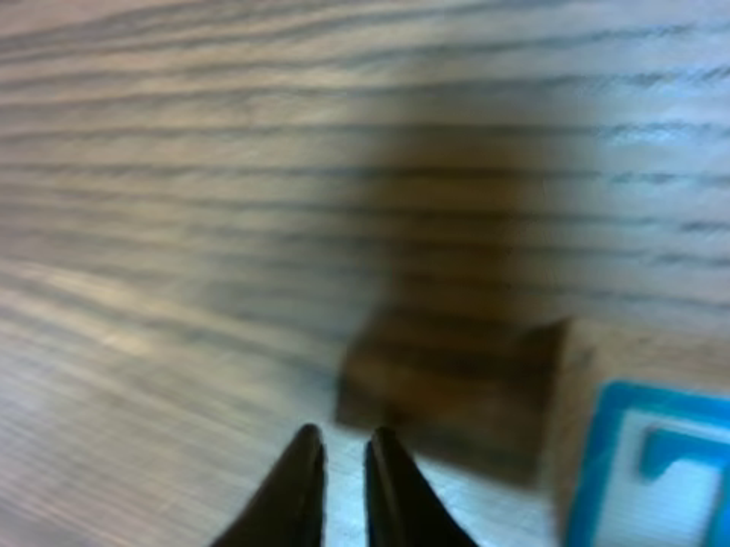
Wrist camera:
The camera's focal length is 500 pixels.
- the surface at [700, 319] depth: 0.083 metres.
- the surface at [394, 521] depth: 0.061 metres.
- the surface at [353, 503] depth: 0.107 metres.
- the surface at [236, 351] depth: 0.108 metres.
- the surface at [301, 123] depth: 0.096 metres.
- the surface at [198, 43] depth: 0.099 metres.
